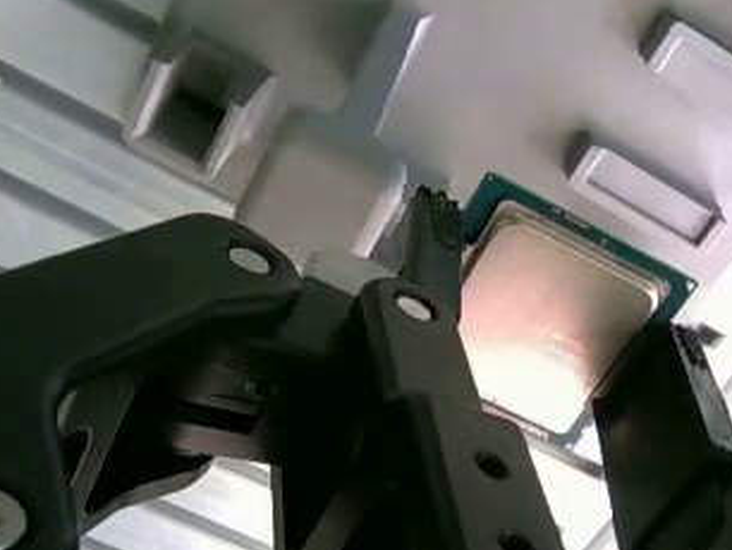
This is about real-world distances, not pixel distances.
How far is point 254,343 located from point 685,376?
0.220 feet

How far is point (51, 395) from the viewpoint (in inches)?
3.21

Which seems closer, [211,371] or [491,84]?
[211,371]

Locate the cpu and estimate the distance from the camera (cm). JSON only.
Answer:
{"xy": [556, 309], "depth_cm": 14.9}

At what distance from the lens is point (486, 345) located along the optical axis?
0.153 meters

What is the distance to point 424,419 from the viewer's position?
0.091 metres

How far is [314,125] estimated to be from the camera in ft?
0.661

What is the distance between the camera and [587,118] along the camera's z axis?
0.329 meters

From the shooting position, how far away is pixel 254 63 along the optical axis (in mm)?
336

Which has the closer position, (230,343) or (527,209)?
(230,343)

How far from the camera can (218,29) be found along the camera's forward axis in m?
0.333

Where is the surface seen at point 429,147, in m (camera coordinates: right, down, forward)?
(0.023, -0.045, 0.341)

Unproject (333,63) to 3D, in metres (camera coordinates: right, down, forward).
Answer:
(-0.010, -0.071, 0.333)

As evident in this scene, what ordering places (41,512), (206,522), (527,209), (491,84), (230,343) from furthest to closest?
(206,522)
(491,84)
(527,209)
(230,343)
(41,512)

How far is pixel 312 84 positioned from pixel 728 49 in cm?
14.1

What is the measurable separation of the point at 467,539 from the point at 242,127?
0.819ft

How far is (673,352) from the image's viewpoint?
0.470 feet

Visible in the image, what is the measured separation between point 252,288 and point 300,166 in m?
0.096
